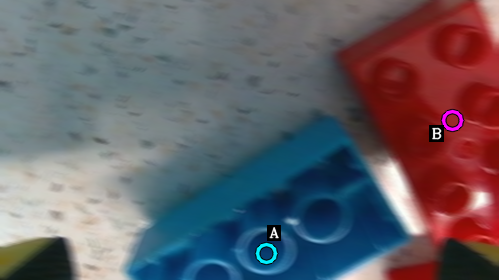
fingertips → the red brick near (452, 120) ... 56mm
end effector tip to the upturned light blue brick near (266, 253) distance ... 17mm
